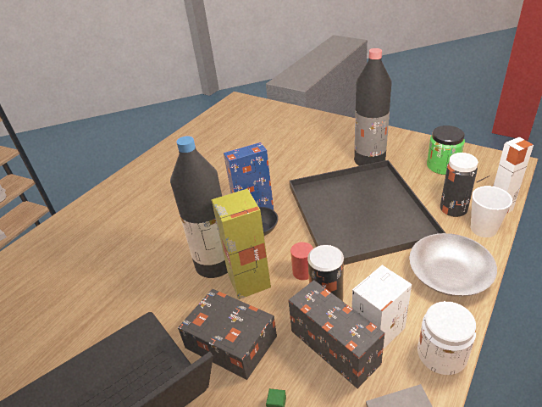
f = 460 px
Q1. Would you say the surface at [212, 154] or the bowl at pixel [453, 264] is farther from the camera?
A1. That would be the surface at [212, 154].

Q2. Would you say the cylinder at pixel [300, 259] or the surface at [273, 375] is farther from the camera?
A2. That would be the cylinder at pixel [300, 259].

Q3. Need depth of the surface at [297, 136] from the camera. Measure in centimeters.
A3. Roughly 139.6 centimetres from the viewpoint.

